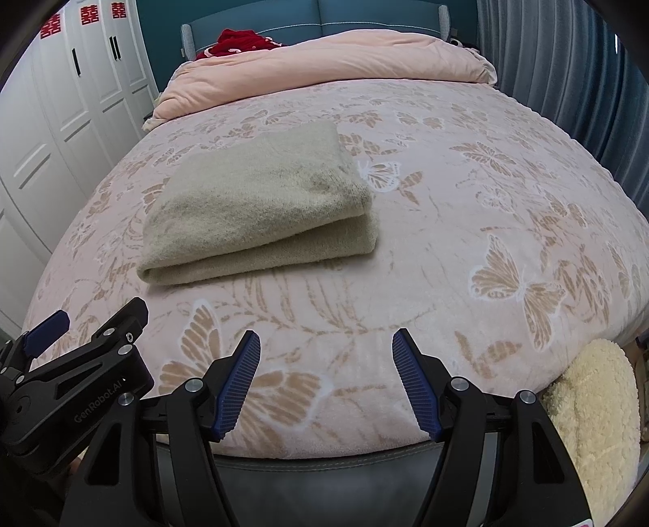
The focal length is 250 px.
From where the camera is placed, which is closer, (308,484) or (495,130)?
(308,484)

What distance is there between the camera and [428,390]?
7.3cm

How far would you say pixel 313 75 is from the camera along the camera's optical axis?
76.2 cm

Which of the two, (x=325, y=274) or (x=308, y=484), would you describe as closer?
(x=308, y=484)

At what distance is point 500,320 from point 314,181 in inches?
8.39

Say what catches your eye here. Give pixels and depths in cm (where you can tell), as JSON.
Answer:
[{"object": "beige knitted garment", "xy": [259, 211], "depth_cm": 20.6}, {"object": "pink butterfly-print bedspread", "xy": [507, 195], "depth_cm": 29.5}, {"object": "cream fluffy cushion", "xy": [596, 418]}]

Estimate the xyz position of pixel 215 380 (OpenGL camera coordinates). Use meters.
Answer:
(-0.039, -0.038, -0.078)

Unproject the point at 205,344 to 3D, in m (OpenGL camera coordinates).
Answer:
(-0.107, -0.063, -0.198)

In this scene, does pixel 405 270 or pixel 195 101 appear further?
pixel 195 101

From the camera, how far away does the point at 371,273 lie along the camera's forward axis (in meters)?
0.23

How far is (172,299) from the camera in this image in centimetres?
22.9

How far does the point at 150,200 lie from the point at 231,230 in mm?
302

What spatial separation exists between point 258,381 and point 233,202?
0.15 m

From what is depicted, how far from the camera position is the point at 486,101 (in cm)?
69.6

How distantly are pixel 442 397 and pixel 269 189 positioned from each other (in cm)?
21.0

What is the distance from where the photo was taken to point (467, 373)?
0.17 meters

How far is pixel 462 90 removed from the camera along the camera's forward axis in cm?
78.8

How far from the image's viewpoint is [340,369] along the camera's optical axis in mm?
182
